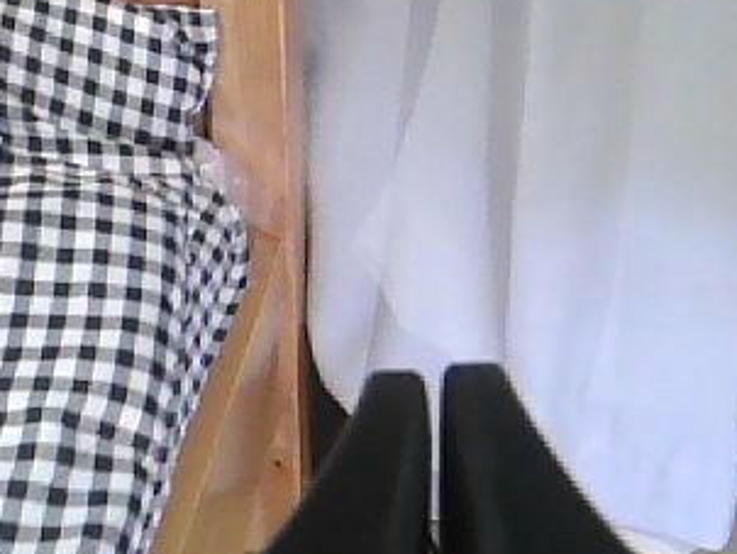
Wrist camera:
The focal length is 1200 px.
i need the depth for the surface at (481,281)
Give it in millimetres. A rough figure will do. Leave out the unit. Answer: 1025
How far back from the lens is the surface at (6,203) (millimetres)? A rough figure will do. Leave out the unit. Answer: 744
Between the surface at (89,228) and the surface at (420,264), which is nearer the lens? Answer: surface at (89,228)
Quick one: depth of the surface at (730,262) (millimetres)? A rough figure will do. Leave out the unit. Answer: 1009
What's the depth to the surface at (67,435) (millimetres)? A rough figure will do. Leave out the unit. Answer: 660
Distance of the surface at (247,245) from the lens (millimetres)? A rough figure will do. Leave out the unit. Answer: 941
